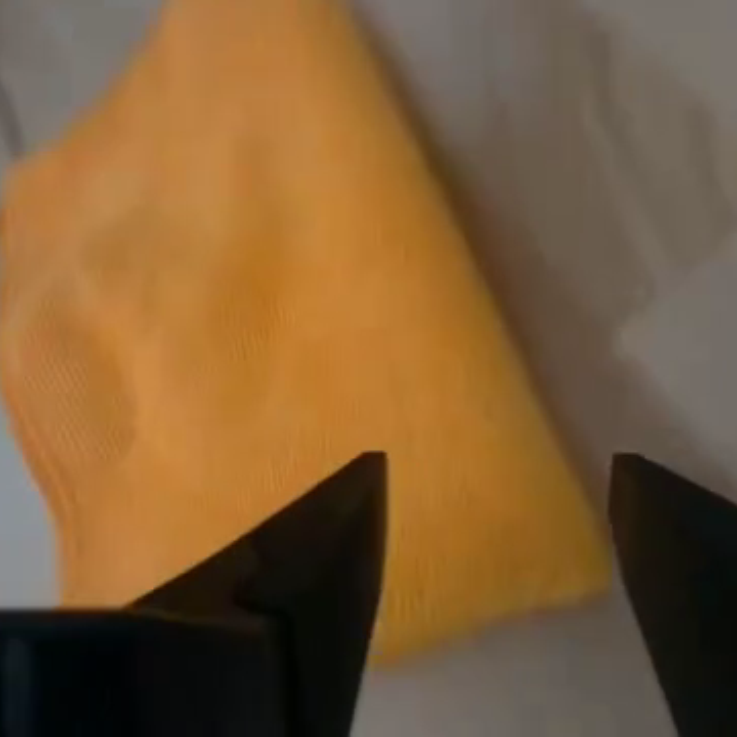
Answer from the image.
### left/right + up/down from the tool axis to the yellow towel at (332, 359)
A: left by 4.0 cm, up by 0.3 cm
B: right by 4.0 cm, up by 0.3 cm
A: left by 4.0 cm, up by 0.3 cm

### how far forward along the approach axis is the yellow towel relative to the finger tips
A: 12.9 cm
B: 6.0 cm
B: 6.0 cm

